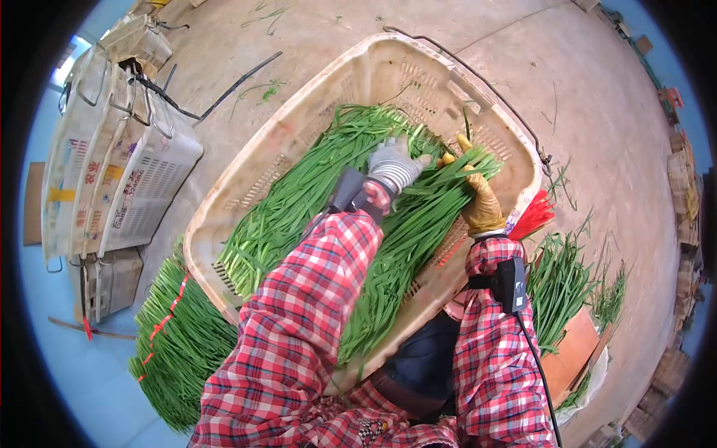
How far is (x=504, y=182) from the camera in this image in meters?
0.486

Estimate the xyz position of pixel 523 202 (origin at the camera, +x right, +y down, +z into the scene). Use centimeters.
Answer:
(28.7, -4.4, 35.7)

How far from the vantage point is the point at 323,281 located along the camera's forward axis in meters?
0.248

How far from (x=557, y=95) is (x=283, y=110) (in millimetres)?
1205

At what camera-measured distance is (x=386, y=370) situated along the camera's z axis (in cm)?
34.7

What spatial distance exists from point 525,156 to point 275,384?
532mm

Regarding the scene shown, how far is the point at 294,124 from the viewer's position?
1.350 ft

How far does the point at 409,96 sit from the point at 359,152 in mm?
239

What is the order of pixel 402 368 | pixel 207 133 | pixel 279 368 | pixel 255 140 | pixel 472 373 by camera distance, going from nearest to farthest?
pixel 279 368
pixel 472 373
pixel 402 368
pixel 255 140
pixel 207 133

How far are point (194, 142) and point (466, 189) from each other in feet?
2.870

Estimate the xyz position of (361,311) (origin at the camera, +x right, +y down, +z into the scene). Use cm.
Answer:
(-1.4, 16.1, 41.3)

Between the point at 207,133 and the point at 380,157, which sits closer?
the point at 380,157

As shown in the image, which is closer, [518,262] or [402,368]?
[518,262]

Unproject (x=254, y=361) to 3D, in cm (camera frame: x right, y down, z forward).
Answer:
(-10.2, 12.0, 16.0)

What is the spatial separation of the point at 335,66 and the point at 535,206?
54.0cm

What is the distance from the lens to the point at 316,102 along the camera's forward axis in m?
0.403

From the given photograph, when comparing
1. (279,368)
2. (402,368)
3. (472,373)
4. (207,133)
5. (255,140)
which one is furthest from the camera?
(207,133)

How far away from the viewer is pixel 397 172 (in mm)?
370

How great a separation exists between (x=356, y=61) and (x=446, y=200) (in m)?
0.327

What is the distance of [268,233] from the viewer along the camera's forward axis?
0.393 metres

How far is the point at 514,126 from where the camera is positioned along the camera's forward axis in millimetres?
355

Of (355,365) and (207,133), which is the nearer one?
(355,365)

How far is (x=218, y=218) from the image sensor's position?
1.376 feet
